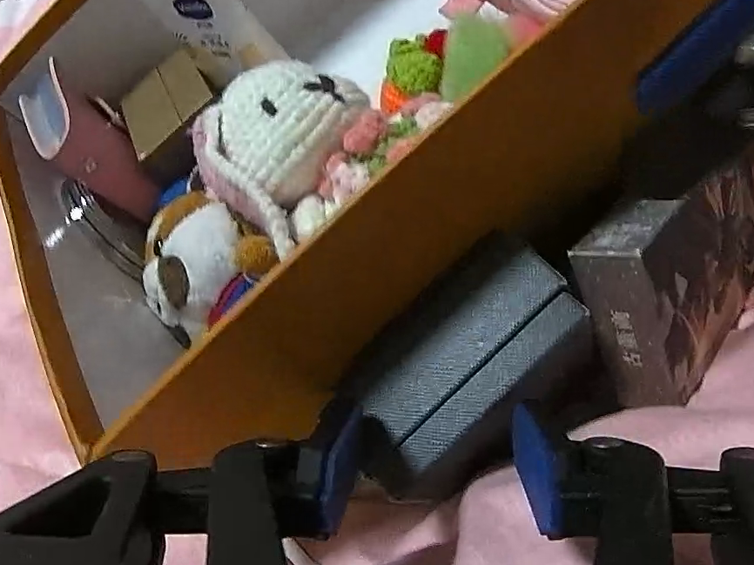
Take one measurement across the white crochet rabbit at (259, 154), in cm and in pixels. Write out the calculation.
Real size ≈ 5.7 cm
Edges: (229, 208), (310, 65)
Size in the image = √((310 − 229)² + (208 − 65)²) = 164 px
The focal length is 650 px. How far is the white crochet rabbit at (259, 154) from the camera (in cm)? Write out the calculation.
Distance = focal length × real size ÷ size in the image = 650 × 5.7 ÷ 164 = 22.6 cm
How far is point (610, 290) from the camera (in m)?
0.17
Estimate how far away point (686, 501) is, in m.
0.09
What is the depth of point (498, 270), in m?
0.17
